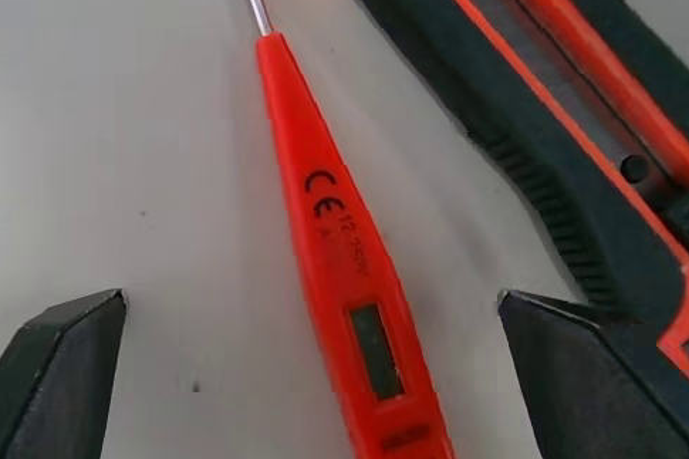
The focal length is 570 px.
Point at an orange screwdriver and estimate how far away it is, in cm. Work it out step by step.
Location: (364, 321)
Edges: (302, 280), (387, 253)
Apparent size = √((387 - 302)² + (280 - 253)²) = 89 px
Physical size ≈ 1.5 cm
Depth = focal length × physical size / apparent size = 570 × 1.5 / 89 = 9.6 cm
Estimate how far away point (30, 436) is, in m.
0.064
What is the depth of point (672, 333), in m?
0.098
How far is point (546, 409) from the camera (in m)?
0.086
